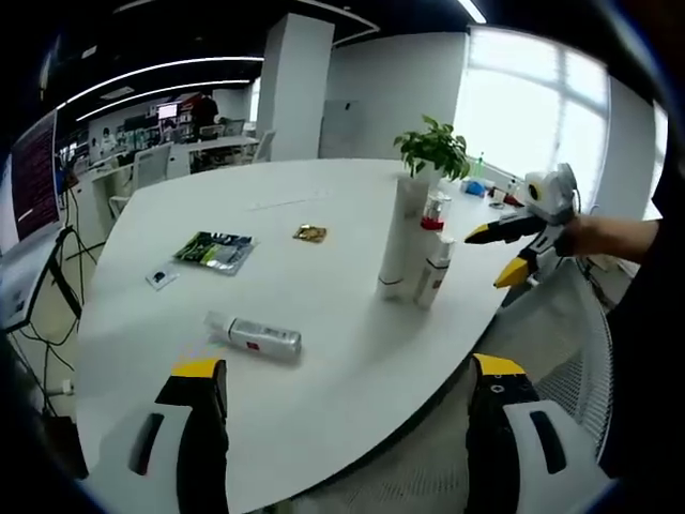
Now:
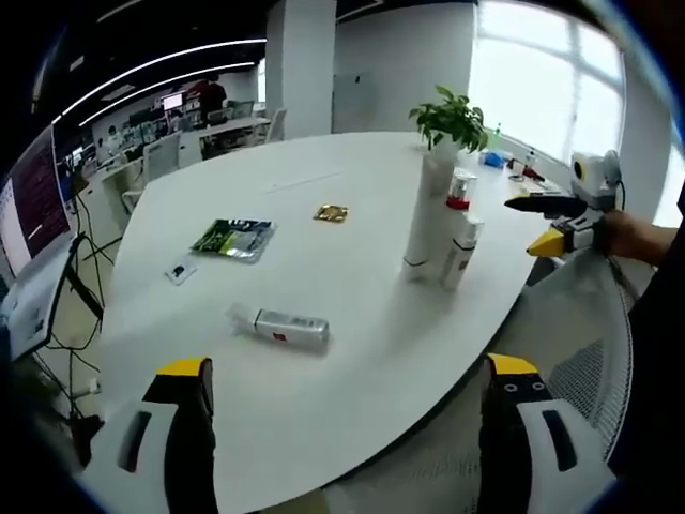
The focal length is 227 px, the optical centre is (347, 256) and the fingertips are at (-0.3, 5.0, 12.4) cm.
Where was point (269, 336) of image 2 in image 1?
[242, 345]
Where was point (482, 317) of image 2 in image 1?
[456, 335]
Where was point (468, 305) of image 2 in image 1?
[442, 323]
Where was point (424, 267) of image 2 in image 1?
[398, 286]
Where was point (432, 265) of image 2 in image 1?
[407, 284]
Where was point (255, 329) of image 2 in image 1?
[229, 337]
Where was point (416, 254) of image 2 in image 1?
[391, 272]
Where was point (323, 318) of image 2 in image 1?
[296, 330]
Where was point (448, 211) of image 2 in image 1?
[423, 232]
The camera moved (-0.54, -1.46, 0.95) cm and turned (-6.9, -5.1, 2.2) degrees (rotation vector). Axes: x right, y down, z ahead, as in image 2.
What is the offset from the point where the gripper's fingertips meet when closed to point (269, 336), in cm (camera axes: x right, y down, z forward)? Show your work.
In image 1: (242, 345)
Lens distortion: too large to triangulate
Depth by eye ~ 24.6 cm
Right of the camera ~ -9.2 cm
Down from the camera ~ 9.5 cm
From the fingertips = (right, down, depth) - fingertips = (-9.2, 9.5, 24.6) - (-0.3, 5.0, 12.4) = (-8.9, 4.5, 12.2) cm
If I closed now, would that point be between the fingertips? no
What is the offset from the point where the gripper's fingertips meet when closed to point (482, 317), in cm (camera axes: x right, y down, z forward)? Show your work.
In image 1: (456, 335)
Lens distortion: large, but it mostly cancels out here
Without the rotation = (456, 335) rotated by (6.9, 5.1, -2.2) degrees = (480, 304)
Parallax in y = 304 - 317 = -13 px
Pixels from centre = 304 - 256 = 48 px
Depth = (focal length * move down - pixels from centre * move ahead) / parallax = (227 * (-1.46) - 48 * 0.95) / (-13) = (-331.42 - 45.6) / (-13) = -377.02 / (-13) = 29.0 cm
Right of the camera ~ 20.3 cm
Down from the camera ~ 9.1 cm
From the fingertips = (right, down, depth) - fingertips = (20.3, 9.1, 29.0) - (-0.3, 5.0, 12.4) = (20.6, 4.1, 16.6) cm
If I closed now, would that point be between the fingertips? no
